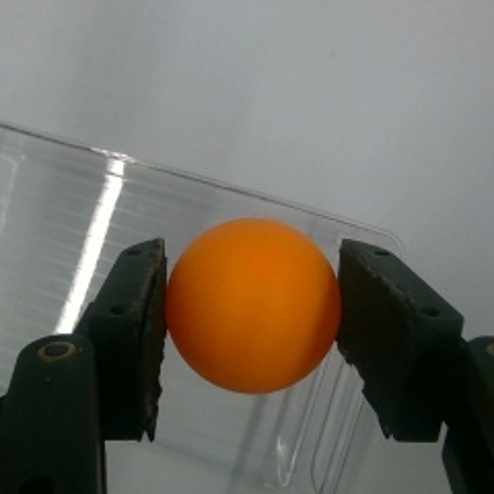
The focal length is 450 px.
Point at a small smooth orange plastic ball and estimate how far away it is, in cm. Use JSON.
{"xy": [252, 293], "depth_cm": 7.9}
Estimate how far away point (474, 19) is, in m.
0.251
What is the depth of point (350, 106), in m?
0.258
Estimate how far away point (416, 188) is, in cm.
25.5
